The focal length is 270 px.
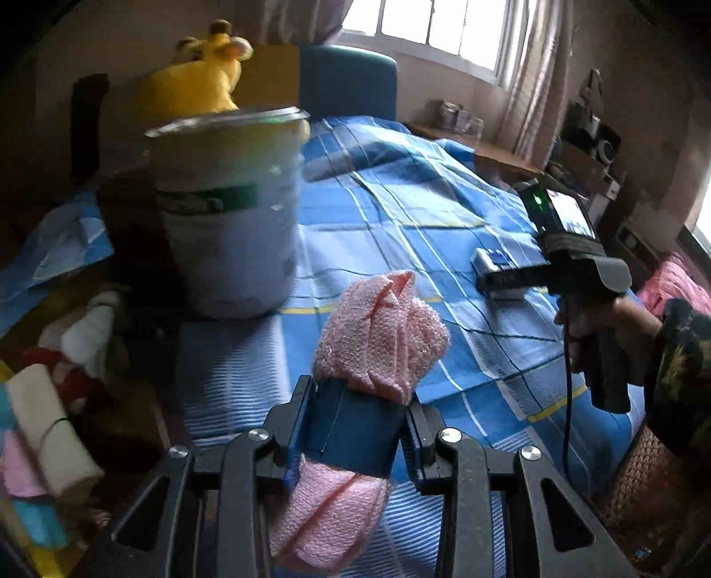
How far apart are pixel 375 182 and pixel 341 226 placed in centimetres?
19.6

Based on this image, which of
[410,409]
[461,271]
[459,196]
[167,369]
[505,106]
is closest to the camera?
[410,409]

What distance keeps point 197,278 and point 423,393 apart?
200 millimetres

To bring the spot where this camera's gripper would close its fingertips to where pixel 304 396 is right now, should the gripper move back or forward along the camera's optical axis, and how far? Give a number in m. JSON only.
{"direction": "back", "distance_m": 0.029}

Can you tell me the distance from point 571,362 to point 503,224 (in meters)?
0.351

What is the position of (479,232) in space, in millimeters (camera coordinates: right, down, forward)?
(206, -127, 399)

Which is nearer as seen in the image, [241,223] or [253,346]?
[241,223]

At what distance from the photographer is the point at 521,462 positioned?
2.40 inches

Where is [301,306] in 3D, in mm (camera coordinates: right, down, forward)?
(-47, -4, 250)

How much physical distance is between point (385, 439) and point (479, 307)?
0.235 metres

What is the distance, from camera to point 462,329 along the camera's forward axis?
255 mm

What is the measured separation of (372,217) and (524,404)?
313 mm

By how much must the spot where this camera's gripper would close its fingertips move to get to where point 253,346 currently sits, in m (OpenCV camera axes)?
(-0.080, -0.006, 0.078)

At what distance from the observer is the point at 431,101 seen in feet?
3.452

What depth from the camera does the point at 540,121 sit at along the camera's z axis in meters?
0.999

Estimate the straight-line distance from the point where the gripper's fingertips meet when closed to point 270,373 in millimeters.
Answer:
85

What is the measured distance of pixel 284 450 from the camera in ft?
0.240

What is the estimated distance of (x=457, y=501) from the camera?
0.167ft

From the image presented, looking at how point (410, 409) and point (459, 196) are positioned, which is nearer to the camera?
point (410, 409)

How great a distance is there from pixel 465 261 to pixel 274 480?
0.347 metres

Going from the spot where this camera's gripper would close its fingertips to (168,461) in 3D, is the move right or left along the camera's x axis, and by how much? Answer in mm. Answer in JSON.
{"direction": "left", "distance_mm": 55}

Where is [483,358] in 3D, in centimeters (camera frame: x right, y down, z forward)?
(12.1, 4.4, 23.2)

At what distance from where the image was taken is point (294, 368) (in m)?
0.198

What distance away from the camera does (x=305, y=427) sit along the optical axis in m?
0.091

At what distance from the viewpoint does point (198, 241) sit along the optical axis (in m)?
0.167

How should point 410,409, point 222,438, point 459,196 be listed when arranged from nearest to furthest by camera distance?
1. point 410,409
2. point 222,438
3. point 459,196

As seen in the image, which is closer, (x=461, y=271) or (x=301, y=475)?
(x=301, y=475)
